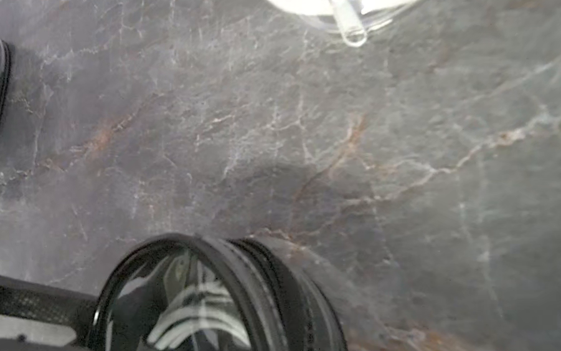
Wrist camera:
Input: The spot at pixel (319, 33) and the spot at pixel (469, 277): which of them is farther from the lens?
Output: I'd go with the spot at pixel (319, 33).
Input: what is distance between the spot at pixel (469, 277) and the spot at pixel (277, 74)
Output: About 8.3 centimetres apart.
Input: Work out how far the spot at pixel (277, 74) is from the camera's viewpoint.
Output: 14.8 centimetres.
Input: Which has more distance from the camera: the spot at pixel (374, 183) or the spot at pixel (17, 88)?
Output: The spot at pixel (17, 88) is further.
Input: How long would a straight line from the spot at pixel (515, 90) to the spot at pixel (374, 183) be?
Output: They're about 3.7 centimetres apart.
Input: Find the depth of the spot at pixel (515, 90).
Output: It's 11.0 centimetres away.
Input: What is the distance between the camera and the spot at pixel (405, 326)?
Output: Somewhere near 10.7 centimetres.
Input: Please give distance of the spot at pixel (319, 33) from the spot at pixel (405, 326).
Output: They're about 8.7 centimetres apart.
